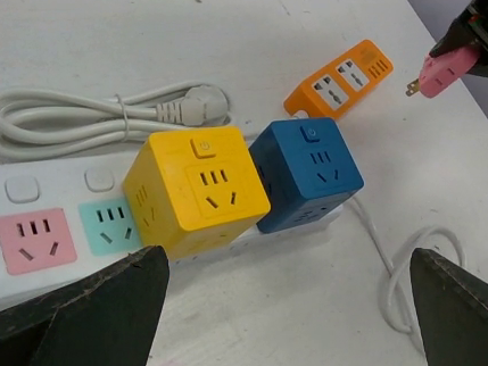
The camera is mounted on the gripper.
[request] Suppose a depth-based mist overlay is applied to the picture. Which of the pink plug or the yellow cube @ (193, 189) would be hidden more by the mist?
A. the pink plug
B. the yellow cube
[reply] A
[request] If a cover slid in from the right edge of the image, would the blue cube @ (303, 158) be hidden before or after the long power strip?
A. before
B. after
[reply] A
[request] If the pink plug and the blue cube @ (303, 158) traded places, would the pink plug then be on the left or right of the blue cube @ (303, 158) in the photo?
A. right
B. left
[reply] B
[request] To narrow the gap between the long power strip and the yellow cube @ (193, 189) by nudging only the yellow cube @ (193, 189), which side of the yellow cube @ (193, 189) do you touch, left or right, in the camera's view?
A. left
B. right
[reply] B
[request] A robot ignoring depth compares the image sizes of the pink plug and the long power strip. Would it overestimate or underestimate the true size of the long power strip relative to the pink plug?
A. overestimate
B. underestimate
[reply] A
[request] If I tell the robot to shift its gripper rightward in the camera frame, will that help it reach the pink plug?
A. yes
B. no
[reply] A
